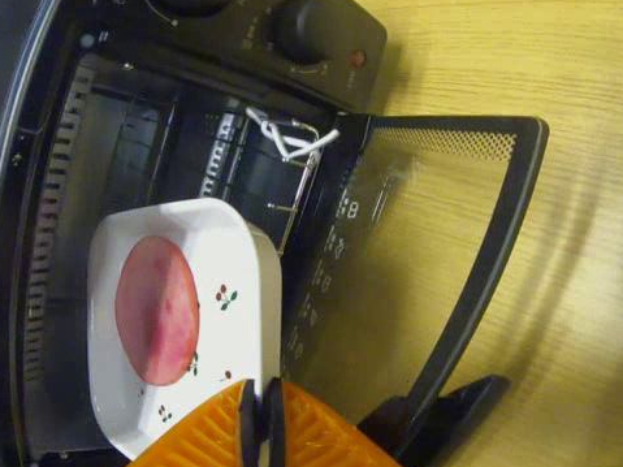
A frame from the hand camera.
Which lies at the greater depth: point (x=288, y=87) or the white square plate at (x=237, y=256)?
Point (x=288, y=87)
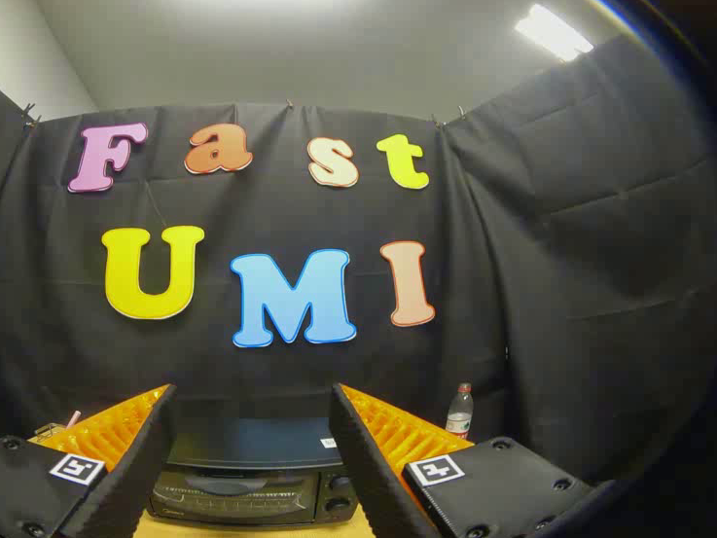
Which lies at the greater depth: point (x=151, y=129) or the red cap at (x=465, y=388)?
Point (x=151, y=129)
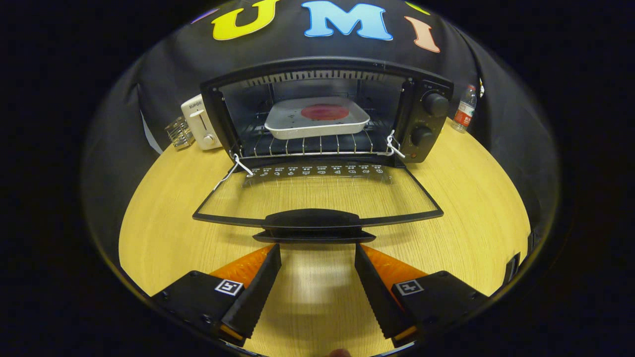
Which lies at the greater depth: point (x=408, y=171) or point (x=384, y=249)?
Point (x=408, y=171)
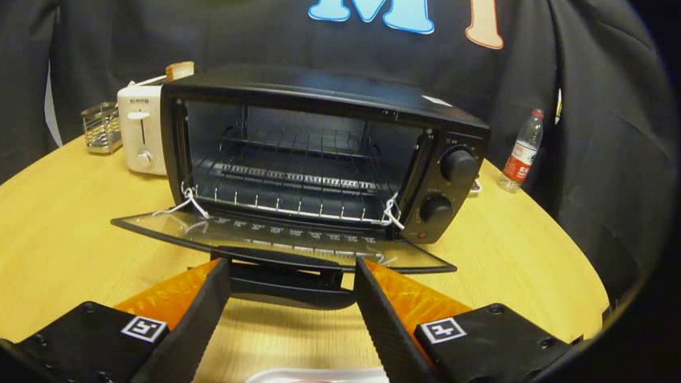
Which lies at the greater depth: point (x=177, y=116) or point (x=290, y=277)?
Point (x=177, y=116)
